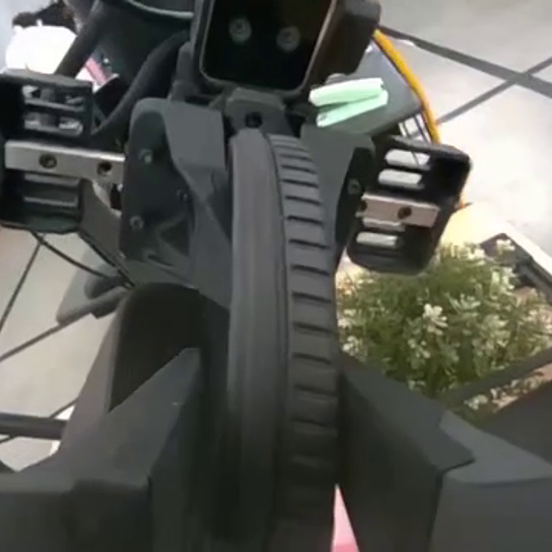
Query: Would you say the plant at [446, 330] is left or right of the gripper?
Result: right
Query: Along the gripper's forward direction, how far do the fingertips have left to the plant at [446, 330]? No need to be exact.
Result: 0.23 meters
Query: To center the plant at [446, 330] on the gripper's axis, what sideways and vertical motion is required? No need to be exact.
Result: right: 0.15 meters and down: 0.10 meters
